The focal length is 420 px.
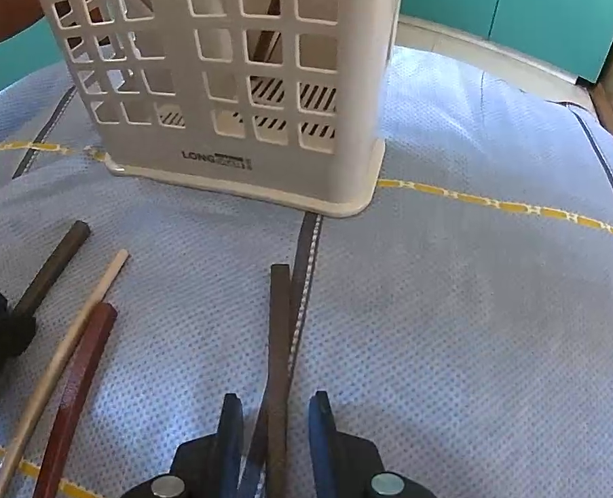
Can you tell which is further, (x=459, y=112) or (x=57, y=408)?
(x=459, y=112)

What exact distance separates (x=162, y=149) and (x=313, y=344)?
0.355 feet

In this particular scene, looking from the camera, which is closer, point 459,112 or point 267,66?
point 267,66

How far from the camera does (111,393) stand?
0.414ft

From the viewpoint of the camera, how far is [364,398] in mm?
127

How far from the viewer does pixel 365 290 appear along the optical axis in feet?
0.501

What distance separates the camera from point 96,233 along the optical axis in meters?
0.167

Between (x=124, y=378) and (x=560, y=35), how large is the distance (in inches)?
60.62

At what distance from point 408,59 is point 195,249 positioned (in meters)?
0.190

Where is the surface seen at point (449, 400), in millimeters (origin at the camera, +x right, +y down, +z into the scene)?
(48, 49, 126)

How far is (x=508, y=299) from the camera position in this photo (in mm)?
149

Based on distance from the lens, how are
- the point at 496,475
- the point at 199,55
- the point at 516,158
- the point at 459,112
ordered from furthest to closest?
1. the point at 459,112
2. the point at 516,158
3. the point at 199,55
4. the point at 496,475

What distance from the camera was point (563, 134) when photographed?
0.216 metres

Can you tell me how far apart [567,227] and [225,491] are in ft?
0.596

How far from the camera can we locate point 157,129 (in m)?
0.167

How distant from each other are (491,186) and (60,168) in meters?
0.215

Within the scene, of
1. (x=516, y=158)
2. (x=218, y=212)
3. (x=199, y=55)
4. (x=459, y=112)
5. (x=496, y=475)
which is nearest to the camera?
(x=496, y=475)

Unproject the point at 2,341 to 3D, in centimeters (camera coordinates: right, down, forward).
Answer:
(-10.8, 3.0, 11.8)

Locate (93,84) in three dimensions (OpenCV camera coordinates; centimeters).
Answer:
(-9.2, -7.6, 15.9)

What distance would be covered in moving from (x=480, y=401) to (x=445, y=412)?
0.54 inches

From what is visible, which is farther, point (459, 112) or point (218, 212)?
point (459, 112)

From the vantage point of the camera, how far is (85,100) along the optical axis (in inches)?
6.37

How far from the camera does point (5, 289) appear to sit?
0.147 metres
